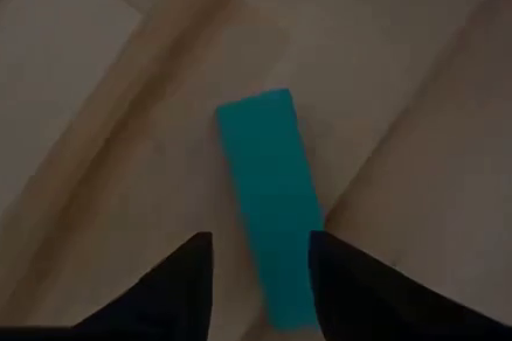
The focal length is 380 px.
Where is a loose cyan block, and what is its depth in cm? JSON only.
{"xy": [271, 203], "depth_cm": 12.4}
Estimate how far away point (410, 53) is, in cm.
14.1
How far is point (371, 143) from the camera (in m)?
0.140
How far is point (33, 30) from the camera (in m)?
0.132
